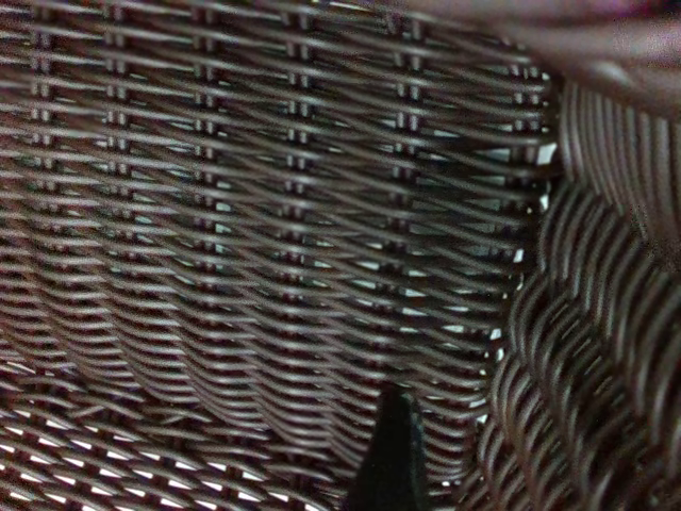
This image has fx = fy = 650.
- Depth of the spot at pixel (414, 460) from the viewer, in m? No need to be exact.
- 0.10 m
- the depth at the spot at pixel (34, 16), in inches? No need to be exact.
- 7 in
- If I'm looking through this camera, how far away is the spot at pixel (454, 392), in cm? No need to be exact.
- 19 cm
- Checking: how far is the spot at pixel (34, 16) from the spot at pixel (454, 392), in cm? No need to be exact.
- 16 cm
